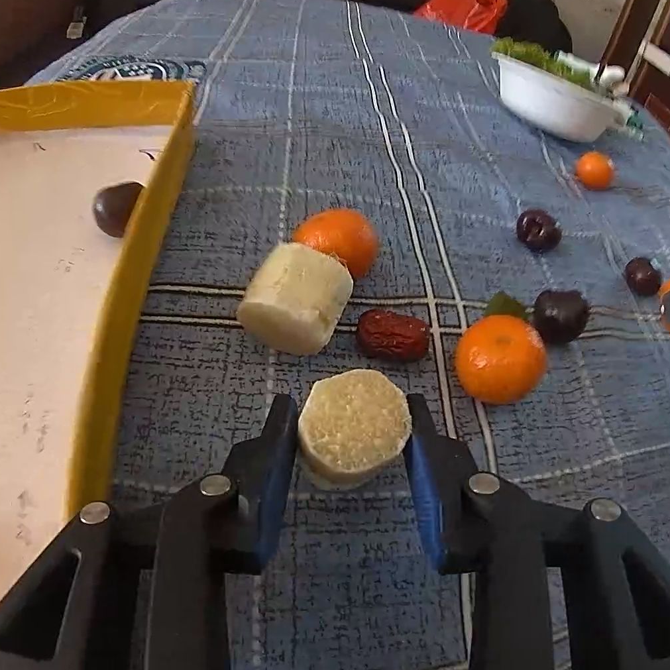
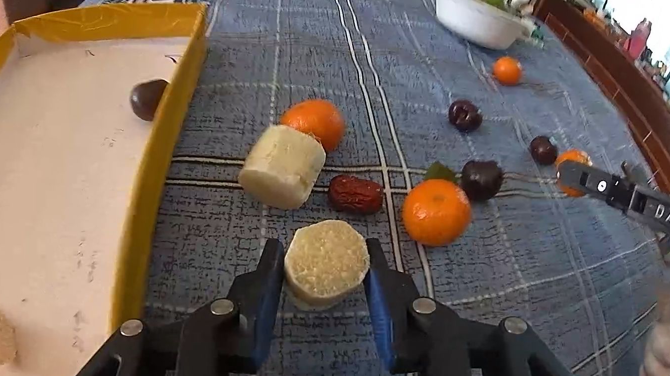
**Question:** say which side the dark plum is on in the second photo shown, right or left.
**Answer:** left

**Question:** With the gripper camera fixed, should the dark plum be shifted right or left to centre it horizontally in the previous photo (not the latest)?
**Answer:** right

